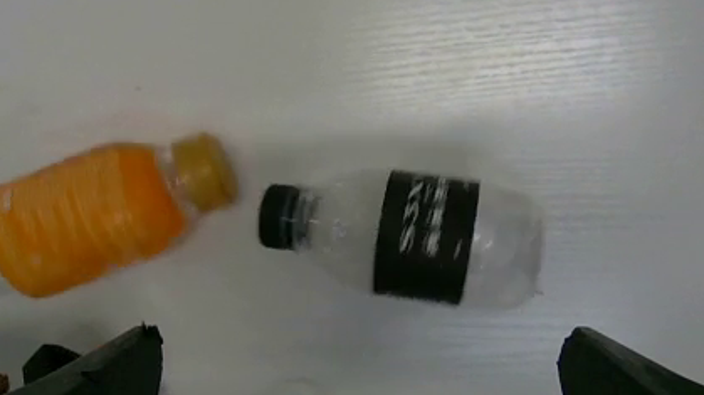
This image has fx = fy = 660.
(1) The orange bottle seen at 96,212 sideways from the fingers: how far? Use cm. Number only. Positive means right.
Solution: -12.6
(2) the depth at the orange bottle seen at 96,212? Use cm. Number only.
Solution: 31.3
